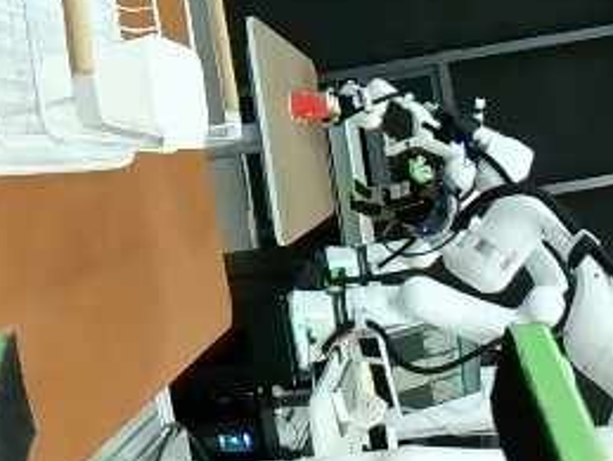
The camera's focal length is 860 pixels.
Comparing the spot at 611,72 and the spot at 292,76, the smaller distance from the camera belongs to the spot at 292,76.
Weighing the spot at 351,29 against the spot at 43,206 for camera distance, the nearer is the spot at 43,206.
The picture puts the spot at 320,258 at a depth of 9 feet.
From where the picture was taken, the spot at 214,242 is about 4 feet away.
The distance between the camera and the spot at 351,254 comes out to 10 feet.
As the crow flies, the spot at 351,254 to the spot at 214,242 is 6 feet.
